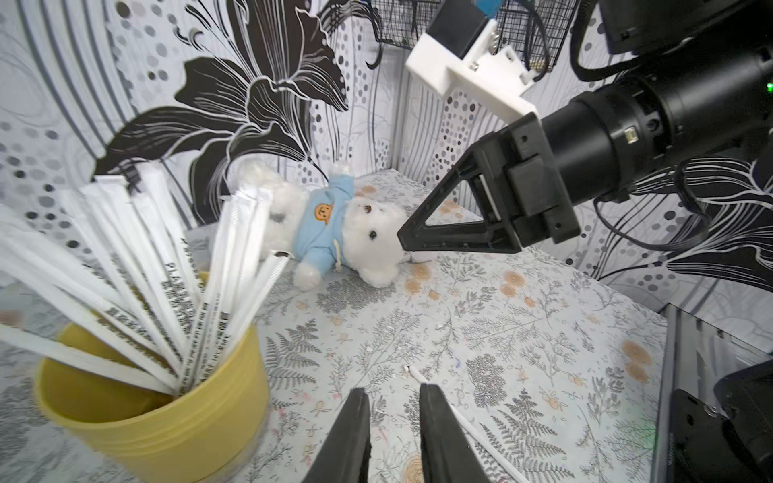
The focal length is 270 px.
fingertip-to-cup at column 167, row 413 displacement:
left: 129 millimetres, down: 65 millimetres, forward: 36 millimetres
